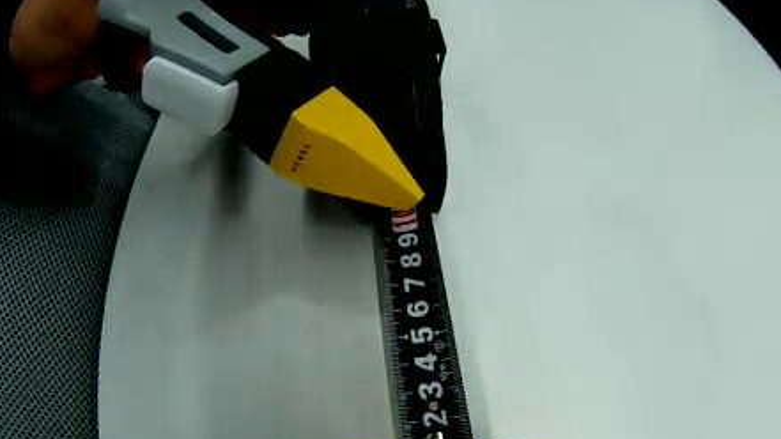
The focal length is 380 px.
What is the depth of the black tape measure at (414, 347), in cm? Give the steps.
Physical size ≈ 2.2 cm
Opposite edges: (387, 353), (453, 341)
Apparent size = √((453 − 387)² + (353 − 341)²) = 67 px
Distance = focal length × physical size / apparent size = 380 × 2.2 / 67 = 12.5 cm
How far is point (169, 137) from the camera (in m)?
0.204
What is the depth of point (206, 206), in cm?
17.5
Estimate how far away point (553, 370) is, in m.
0.136
